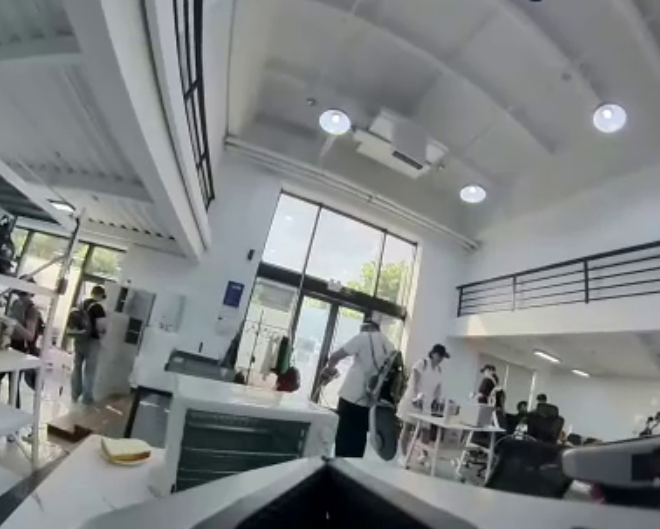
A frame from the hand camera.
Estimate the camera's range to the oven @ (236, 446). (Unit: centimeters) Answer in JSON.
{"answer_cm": 51.5}
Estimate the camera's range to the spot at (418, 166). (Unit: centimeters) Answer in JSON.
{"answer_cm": 438.6}
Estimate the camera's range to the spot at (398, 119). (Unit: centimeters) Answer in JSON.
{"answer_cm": 432.3}
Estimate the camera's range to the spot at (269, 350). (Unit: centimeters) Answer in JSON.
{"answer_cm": 420.2}
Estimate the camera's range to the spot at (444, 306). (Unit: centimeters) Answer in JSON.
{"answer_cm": 517.9}
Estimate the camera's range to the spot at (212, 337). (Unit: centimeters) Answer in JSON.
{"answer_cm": 393.3}
